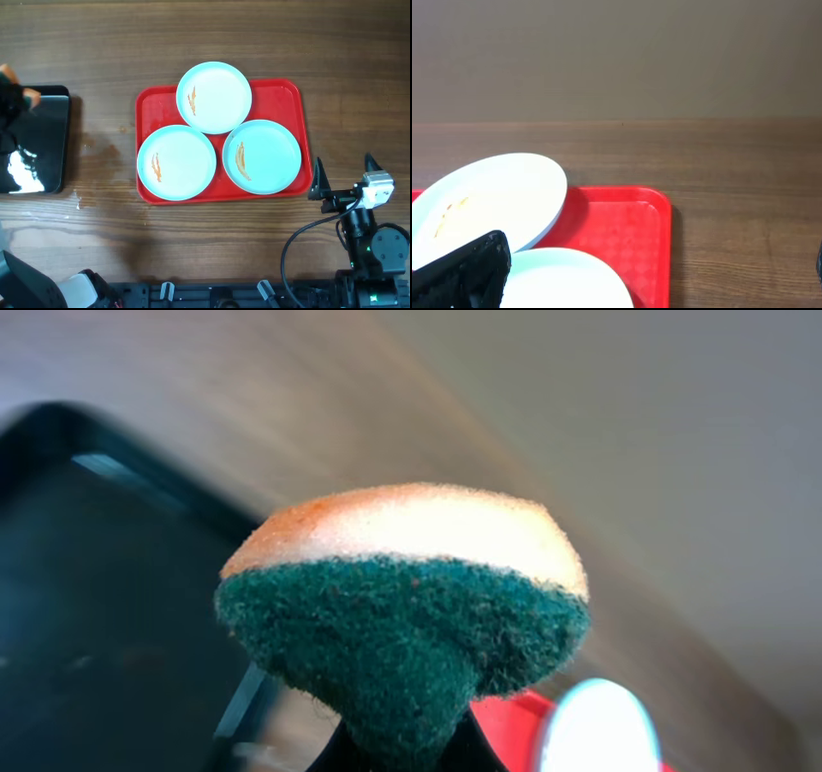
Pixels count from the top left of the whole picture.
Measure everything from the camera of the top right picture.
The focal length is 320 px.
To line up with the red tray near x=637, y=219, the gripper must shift left.
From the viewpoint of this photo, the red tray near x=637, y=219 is 0.368 m away.
